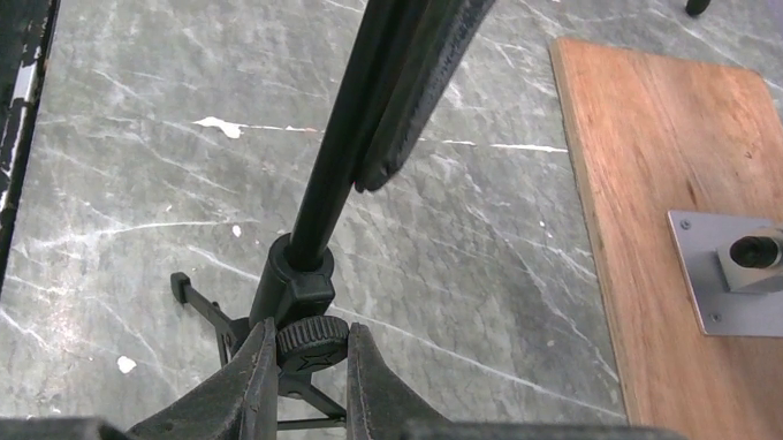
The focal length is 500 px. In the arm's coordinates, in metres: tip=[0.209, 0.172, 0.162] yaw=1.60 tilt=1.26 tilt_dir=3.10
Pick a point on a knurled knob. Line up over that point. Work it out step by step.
Knurled knob: at (313, 335)
Spot straight below the gripper: (315, 336)
Gap right in the picture ~ -0.004 m
Gap up in the picture ~ -0.005 m
Picture right, in the arm's axes = (cos(yaw), sin(yaw)) = (cos(1.60), sin(1.60)) = (-0.029, 1.000)
Picture up, in the arm's axes = (-sin(yaw), cos(yaw)) = (-1.000, -0.029)
Move = gap right * picture right + gap up * picture up = -0.004 * (-0.029, 1.000) + (-0.005) * (-1.000, -0.029) = (0.005, -0.004) m
New position = tip + move = (0.209, 0.172) + (0.005, -0.004) = (0.214, 0.168) m
Distance to move = sqrt(0.005**2 + (-0.004)**2) = 0.006 m
Already lined up (within 0.02 m)? 0.006 < 0.02, so yes
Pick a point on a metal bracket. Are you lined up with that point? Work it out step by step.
Metal bracket: at (747, 270)
Spot straight below the gripper: (315, 336)
Gap right in the picture ~ 0.326 m
Gap up in the picture ~ 0.096 m
Picture right, in the arm's axes = (cos(yaw), sin(yaw)) = (cos(1.60), sin(1.60)) = (-0.029, 1.000)
Picture up, in the arm's axes = (-sin(yaw), cos(yaw)) = (-1.000, -0.029)
Move = gap right * picture right + gap up * picture up = 0.326 * (-0.029, 1.000) + 0.096 * (-1.000, -0.029) = (-0.105, 0.323) m
New position = tip + move = (0.209, 0.172) + (-0.105, 0.323) = (0.104, 0.495) m
Distance to move = sqrt((-0.105)**2 + 0.323**2) = 0.340 m
Lined up (within 0.02 m)? 0.340 >= 0.02, so no
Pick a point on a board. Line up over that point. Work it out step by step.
Board: at (644, 173)
Spot straight below the gripper: (315, 336)
Gap right in the picture ~ 0.289 m
Gap up in the picture ~ 0.189 m
Picture right, in the arm's axes = (cos(yaw), sin(yaw)) = (cos(1.60), sin(1.60)) = (-0.029, 1.000)
Picture up, in the arm's axes = (-sin(yaw), cos(yaw)) = (-1.000, -0.029)
Move = gap right * picture right + gap up * picture up = 0.289 * (-0.029, 1.000) + 0.189 * (-1.000, -0.029) = (-0.197, 0.284) m
New position = tip + move = (0.209, 0.172) + (-0.197, 0.284) = (0.012, 0.456) m
Distance to move = sqrt((-0.197)**2 + 0.284**2) = 0.346 m
Already lined up (within 0.02 m)? 0.346 >= 0.02, so no
